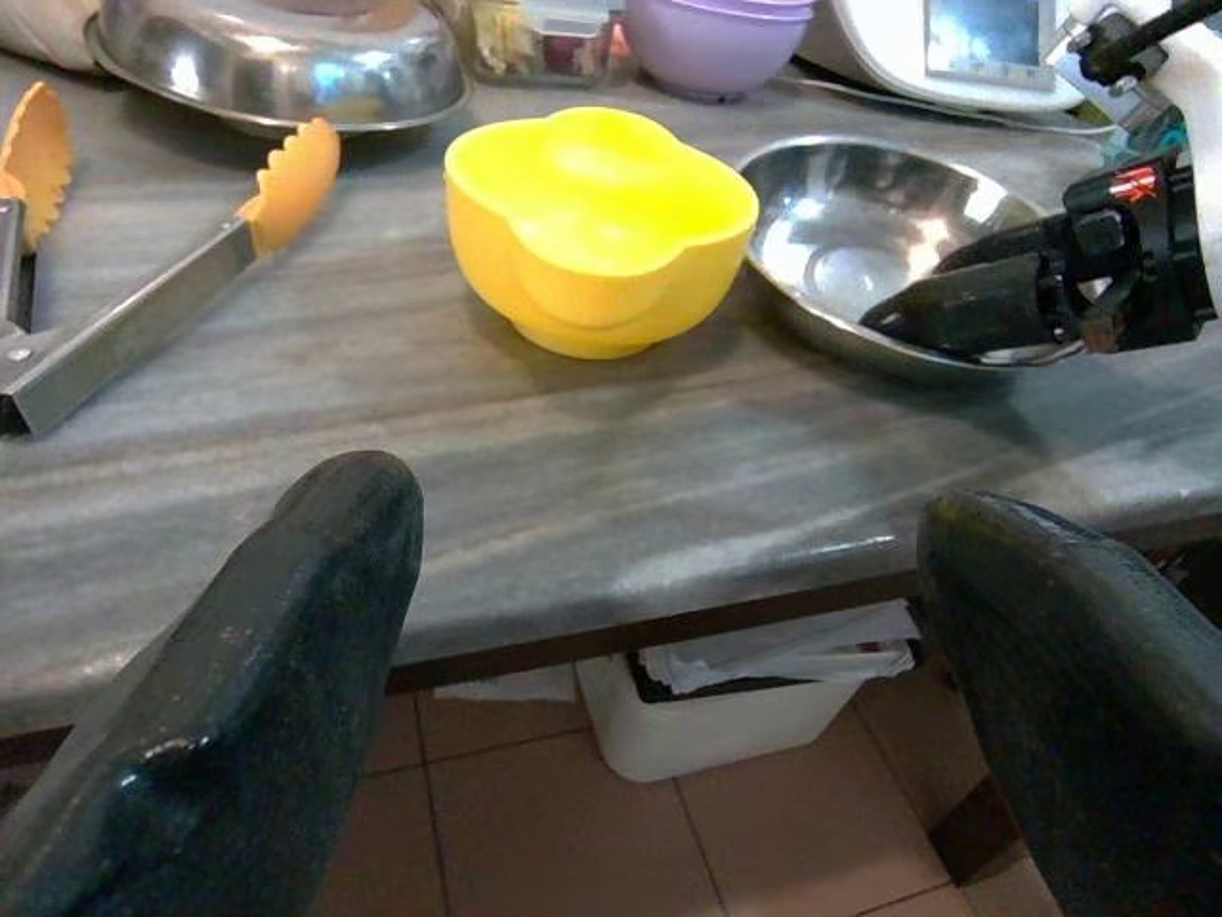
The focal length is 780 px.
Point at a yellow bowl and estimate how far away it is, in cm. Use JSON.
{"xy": [590, 222], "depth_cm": 30.0}
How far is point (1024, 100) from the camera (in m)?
0.594
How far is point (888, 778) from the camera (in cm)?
93.7
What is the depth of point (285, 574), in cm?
6.8
